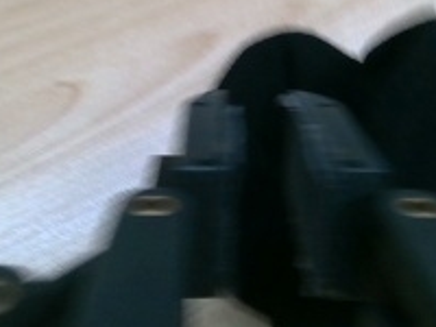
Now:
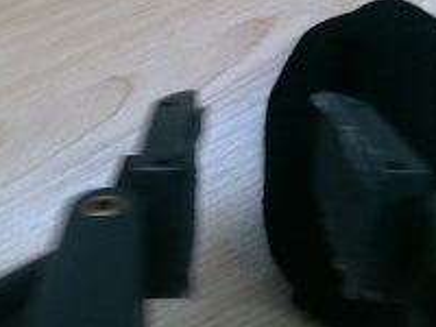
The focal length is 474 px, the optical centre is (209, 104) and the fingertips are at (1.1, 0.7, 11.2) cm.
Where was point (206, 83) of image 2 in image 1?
[151, 92]
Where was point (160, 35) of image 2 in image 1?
[109, 45]
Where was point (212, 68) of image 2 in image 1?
[157, 77]
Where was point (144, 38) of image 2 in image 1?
[94, 47]
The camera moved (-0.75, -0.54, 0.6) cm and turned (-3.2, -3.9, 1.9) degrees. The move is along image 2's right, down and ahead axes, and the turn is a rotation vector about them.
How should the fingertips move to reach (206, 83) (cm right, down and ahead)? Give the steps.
Same point in image 1: (151, 92)
Lens distortion: small
With the camera's turn undone = (151, 92) rotated by (3.2, 3.9, -1.9) degrees = (183, 67)
Disparity in x = 183 - 206 = -23 px
Pixels from centre = 183 - 209 = -26 px
Depth = (focal length × move right - pixels from centre × move ahead) / disparity = (474 × (-0.75) - (-26) × 0.6) / (-23) = (-355.5 - (-15.6)) / (-23) = -339.9 / (-23) = 14.8 cm
Right of the camera = (x - centre x) × depth / focal length = (206 - 209) × 14.8 / 474 = -0.1 cm
Down from the camera = (y - centre y) × depth / focal length = (83 - 104) × 14.8 / 474 = -0.7 cm
Offset = (right, down, depth) - fingertips = (-0.1, -0.7, 14.8) - (1.1, 0.7, 11.2) = (-1.2, -1.4, 3.6) cm
Between the fingers? no
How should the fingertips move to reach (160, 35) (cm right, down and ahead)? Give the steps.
Same point in image 1: (109, 45)
Lens distortion: small
With the camera's turn undone = (109, 45) rotated by (3.2, 3.9, -1.9) degrees = (139, 22)
Disparity in x = 139 - 160 = -21 px
Pixels from centre = 139 - 209 = -70 px
Depth = (focal length × move right - pixels from centre × move ahead) / disparity = (474 × (-0.75) - (-70) × 0.6) / (-21) = (-355.5 - (-42)) / (-21) = -313.5 / (-21) = 14.9 cm
Right of the camera = (x - centre x) × depth / focal length = (160 - 209) × 14.9 / 474 = -1.5 cm
Down from the camera = (y - centre y) × depth / focal length = (35 - 104) × 14.9 / 474 = -2.2 cm
Offset = (right, down, depth) - fingertips = (-1.5, -2.2, 14.9) - (1.1, 0.7, 11.2) = (-2.6, -2.9, 3.7) cm
Between the fingers? no
